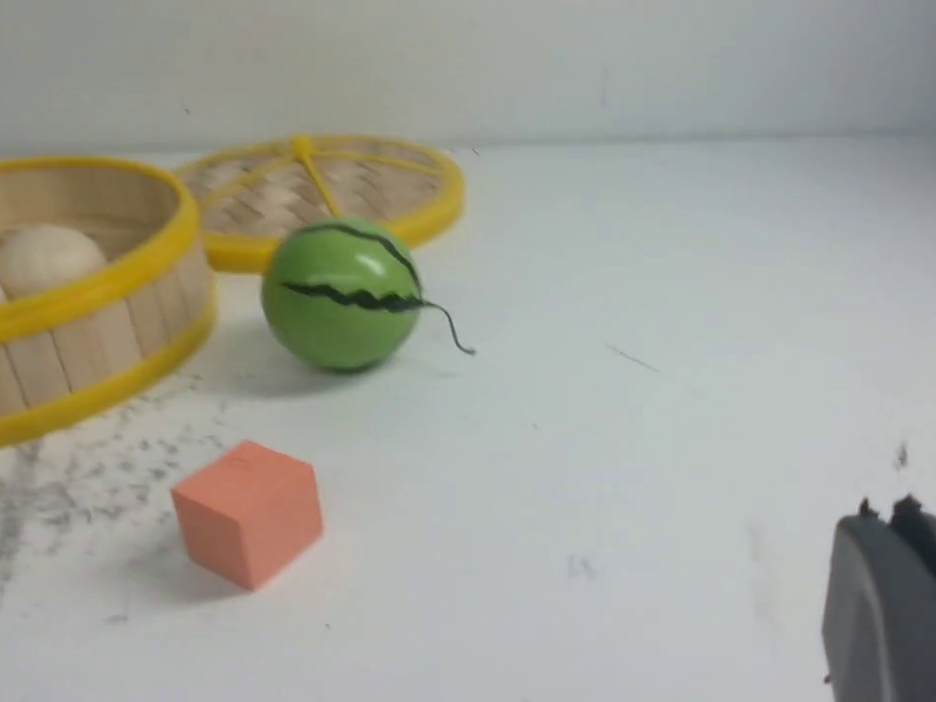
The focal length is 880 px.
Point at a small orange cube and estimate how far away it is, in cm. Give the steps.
Location: (248, 500)
Edges: (188, 553), (314, 474)
Size in pixels = √((314 - 188)² + (553 - 474)²) = 149 px
True size ≈ 5.5 cm
Depth = focal length × true size / size in pixels = 880 × 5.5 / 149 = 32.5 cm
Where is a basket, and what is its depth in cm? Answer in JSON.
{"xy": [9, 369], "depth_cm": 37.9}
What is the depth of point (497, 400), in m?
0.419
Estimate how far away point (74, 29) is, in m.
0.696
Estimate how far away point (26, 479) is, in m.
0.375
